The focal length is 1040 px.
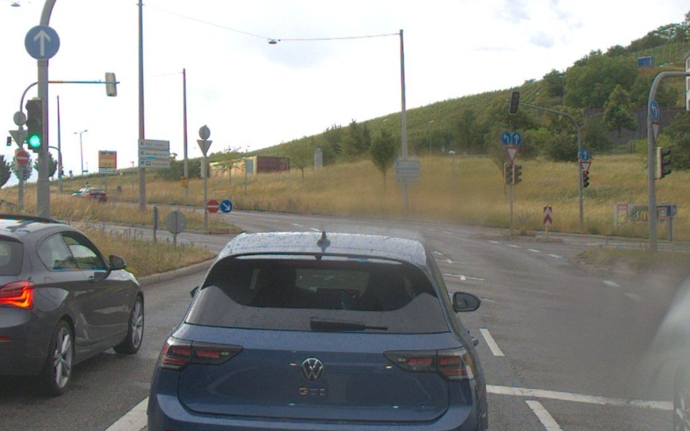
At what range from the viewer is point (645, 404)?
9.30m

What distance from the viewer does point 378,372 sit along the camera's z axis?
477 cm

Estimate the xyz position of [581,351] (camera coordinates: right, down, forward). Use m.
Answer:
(2.98, 1.63, 13.08)

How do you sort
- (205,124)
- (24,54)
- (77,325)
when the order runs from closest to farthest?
(77,325) → (24,54) → (205,124)

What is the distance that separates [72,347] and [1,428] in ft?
5.60

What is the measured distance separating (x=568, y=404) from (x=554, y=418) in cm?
71

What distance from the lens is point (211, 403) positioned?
479 cm

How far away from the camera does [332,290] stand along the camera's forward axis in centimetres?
495

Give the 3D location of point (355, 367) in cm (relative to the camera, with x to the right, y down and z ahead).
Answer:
(5, 67, 475)

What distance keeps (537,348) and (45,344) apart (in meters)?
6.81

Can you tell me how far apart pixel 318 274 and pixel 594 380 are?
6.29 m

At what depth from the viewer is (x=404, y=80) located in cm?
6819

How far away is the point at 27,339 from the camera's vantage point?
8129 mm

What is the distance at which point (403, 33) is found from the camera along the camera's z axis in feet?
224

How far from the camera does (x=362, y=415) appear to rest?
478 cm

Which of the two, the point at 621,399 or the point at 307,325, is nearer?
the point at 307,325

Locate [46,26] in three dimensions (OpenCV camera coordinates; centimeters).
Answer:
(-515, -310, 1782)

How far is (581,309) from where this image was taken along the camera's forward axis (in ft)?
60.5

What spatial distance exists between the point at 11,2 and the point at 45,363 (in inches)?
426

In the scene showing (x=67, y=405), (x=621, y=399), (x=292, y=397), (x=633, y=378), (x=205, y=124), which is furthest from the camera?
(x=205, y=124)

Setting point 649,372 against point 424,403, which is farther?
point 649,372

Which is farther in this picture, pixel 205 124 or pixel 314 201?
pixel 314 201

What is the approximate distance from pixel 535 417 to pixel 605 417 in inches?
25.3
